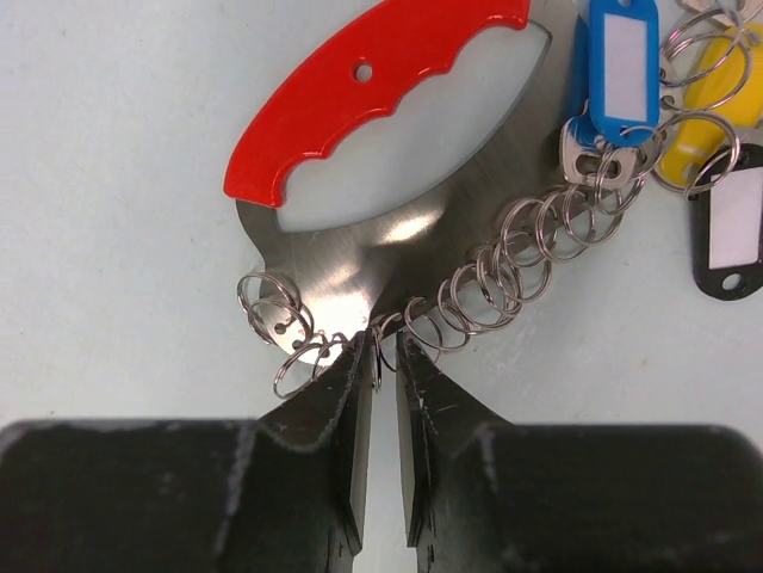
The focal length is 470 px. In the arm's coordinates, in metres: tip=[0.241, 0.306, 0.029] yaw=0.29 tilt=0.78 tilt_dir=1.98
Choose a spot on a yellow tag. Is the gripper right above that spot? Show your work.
Yellow tag: pixel (698, 140)
Spot straight below the gripper: (387, 334)
Offset right in the picture ≈ 0.097 m
Offset up in the picture ≈ 0.062 m
Picture right, in the arm's axes = (cos(yaw), sin(yaw)) = (cos(0.29), sin(0.29)) = (0.958, 0.286)
Picture up, in the arm's axes = (-sin(yaw), cos(yaw)) = (-0.286, 0.958)
Move = offset right × picture right + offset up × picture up = 0.097 × (0.958, 0.286) + 0.062 × (-0.286, 0.958) = (0.075, 0.087) m
New position = tip + move = (0.241, 0.306) + (0.075, 0.087) = (0.316, 0.393) m
Distance to move = √(0.075² + 0.087²) = 0.115 m
Lined up (within 0.02 m)? 0.115 ≥ 0.02, so no
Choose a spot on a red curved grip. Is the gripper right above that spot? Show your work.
Red curved grip: pixel (409, 41)
Spot straight below the gripper: (387, 334)
Offset right in the picture ≈ 0.008 m
Offset up in the picture ≈ 0.094 m
Picture right, in the arm's axes = (cos(yaw), sin(yaw)) = (cos(0.29), sin(0.29)) = (0.958, 0.286)
Picture up, in the arm's axes = (-sin(yaw), cos(yaw)) = (-0.286, 0.958)
Move = offset right × picture right + offset up × picture up = 0.008 × (0.958, 0.286) + 0.094 × (-0.286, 0.958) = (-0.019, 0.092) m
New position = tip + move = (0.241, 0.306) + (-0.019, 0.092) = (0.222, 0.398) m
Distance to move = √((-0.019)² + 0.092²) = 0.094 m
Lined up (within 0.02 m)? 0.094 ≥ 0.02, so no
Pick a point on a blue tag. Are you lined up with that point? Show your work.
Blue tag: pixel (624, 56)
Spot straight below the gripper: (387, 334)
Offset right in the picture ≈ 0.073 m
Offset up in the picture ≈ 0.086 m
Picture right, in the arm's axes = (cos(yaw), sin(yaw)) = (cos(0.29), sin(0.29)) = (0.958, 0.286)
Picture up, in the arm's axes = (-sin(yaw), cos(yaw)) = (-0.286, 0.958)
Move = offset right × picture right + offset up × picture up = 0.073 × (0.958, 0.286) + 0.086 × (-0.286, 0.958) = (0.045, 0.103) m
New position = tip + move = (0.241, 0.306) + (0.045, 0.103) = (0.286, 0.409) m
Distance to move = √(0.045² + 0.103²) = 0.112 m
Lined up (within 0.02 m)? 0.112 ≥ 0.02, so no
